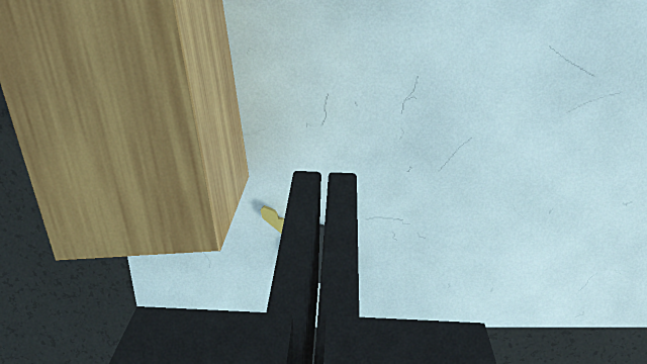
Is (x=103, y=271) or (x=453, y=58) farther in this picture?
(x=103, y=271)

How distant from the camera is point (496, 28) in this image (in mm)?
224

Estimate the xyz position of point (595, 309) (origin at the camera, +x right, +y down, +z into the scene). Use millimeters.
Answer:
(124, 58, 273)

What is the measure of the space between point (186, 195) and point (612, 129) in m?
0.17

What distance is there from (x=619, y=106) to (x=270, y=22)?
0.456 feet

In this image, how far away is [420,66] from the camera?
9.10 inches

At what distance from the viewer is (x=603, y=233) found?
0.26m

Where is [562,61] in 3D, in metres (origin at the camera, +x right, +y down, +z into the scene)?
(0.091, -0.046, 0.228)

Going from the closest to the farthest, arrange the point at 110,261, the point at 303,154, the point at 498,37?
the point at 498,37, the point at 303,154, the point at 110,261

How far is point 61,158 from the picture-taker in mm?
185

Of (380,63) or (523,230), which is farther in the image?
(523,230)

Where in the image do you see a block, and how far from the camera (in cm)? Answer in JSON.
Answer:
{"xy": [125, 122], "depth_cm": 17.9}

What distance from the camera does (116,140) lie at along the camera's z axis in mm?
182

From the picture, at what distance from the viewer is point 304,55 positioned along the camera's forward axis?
23.1 centimetres

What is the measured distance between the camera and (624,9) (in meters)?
0.22

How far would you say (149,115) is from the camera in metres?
0.18

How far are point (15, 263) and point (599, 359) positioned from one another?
0.908ft

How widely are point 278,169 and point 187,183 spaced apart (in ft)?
0.23
